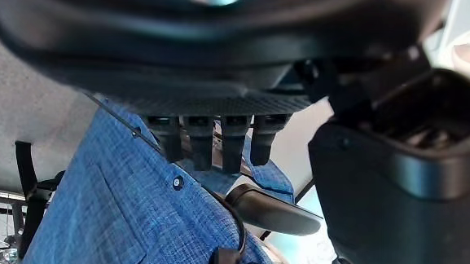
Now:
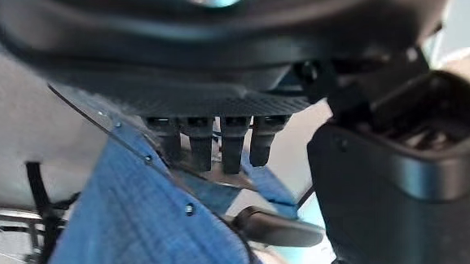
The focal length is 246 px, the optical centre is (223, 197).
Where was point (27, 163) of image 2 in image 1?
[16, 143]
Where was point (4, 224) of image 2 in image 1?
out of view
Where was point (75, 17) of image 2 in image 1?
on the gripper
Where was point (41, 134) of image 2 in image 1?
[32, 114]
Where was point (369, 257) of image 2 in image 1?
on the gripper
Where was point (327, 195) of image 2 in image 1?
on the gripper
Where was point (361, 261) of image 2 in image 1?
on the gripper
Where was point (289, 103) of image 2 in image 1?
on the gripper
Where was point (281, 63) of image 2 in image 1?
on the gripper
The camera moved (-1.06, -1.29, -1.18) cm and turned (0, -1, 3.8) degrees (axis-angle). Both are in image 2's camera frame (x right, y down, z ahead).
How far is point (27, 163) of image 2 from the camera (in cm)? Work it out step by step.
In image 1: (16, 143)
Lens distortion: small
Corrected for the turn = (16, 143) rotated by (0, 1, -3.8) degrees = (20, 157)
Shift in x = 20 - 27 = -7 px, too small to triangulate
Depth ≈ 69.9 cm
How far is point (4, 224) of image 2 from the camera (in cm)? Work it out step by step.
In image 1: out of view, so can't triangulate
Depth ≈ 75.1 cm
